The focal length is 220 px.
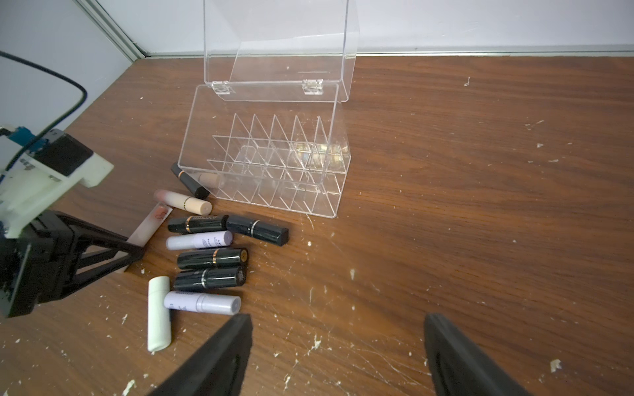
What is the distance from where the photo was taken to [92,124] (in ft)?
1.663

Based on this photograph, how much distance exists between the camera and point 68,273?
22.8cm

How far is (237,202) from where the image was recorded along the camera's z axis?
0.309m

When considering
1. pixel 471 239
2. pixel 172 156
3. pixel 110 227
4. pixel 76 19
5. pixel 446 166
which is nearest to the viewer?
pixel 471 239

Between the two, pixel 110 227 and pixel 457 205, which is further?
pixel 110 227

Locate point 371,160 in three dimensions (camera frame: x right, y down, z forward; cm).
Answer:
(5.9, -4.8, 29.8)

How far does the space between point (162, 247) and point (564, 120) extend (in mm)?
540

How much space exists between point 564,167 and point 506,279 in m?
0.148

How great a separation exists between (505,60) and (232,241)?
47.2 cm

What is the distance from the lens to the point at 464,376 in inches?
2.71

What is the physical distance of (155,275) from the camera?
0.280 m

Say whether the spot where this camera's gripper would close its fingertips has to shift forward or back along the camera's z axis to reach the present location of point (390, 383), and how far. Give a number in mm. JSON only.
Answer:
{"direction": "forward", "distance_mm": 88}

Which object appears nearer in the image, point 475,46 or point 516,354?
point 516,354

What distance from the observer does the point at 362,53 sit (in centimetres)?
42.8

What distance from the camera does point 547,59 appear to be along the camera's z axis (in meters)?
0.329

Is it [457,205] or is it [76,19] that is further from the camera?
[76,19]

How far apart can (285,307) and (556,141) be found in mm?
360

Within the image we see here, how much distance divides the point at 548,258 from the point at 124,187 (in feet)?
1.899

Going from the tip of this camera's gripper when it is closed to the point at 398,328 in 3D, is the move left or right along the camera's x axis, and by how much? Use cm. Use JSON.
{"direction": "right", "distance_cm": 6.4}

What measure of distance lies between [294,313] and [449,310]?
0.146m

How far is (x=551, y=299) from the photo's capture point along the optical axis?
191mm

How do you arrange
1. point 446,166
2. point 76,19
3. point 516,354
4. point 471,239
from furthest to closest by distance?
point 76,19 > point 446,166 > point 471,239 > point 516,354

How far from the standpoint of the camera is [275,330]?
0.723 ft

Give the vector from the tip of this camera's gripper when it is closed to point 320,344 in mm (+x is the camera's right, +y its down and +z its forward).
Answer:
(-7, 76, 111)

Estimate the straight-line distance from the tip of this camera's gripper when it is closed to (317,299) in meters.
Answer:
0.139

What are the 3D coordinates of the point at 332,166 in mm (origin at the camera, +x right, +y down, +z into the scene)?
(7, -38, 282)

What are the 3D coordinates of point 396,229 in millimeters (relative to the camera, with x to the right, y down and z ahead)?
(77, 31, 246)
